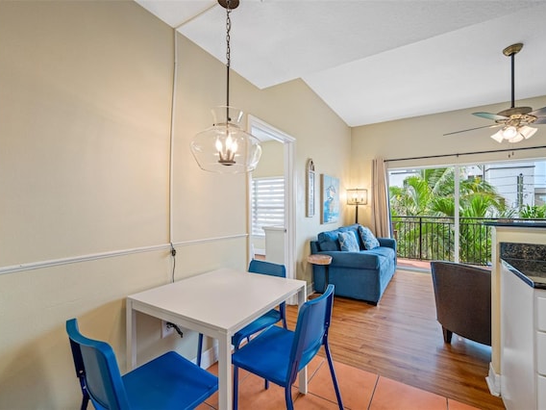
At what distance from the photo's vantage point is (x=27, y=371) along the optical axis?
1.23 metres

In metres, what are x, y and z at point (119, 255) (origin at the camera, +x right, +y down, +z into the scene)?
(-0.94, 0.31, 1.56)

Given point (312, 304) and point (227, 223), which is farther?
point (227, 223)

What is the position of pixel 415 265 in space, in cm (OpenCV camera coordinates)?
(294, 123, 498)

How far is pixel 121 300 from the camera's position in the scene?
1565mm

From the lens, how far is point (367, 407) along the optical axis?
159cm

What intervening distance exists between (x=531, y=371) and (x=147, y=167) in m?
2.41

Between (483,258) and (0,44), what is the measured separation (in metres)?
6.39

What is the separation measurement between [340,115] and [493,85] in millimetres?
2251

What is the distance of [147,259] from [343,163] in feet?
13.8

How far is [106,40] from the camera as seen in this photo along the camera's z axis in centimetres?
152

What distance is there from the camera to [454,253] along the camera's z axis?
14.8 ft

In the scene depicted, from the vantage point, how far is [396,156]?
491 centimetres

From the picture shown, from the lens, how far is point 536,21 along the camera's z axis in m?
2.21

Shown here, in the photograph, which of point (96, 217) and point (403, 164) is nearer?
point (96, 217)

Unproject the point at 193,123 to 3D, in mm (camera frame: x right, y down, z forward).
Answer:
(-624, -643, 1984)

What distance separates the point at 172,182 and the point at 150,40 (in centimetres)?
97

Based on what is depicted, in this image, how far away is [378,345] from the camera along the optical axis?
2282mm

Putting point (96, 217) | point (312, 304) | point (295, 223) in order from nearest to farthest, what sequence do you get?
point (312, 304) < point (96, 217) < point (295, 223)

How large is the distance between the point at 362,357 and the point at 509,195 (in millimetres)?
4167

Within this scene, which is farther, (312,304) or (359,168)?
(359,168)

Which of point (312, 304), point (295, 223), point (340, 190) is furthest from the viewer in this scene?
point (340, 190)

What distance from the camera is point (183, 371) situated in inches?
50.3
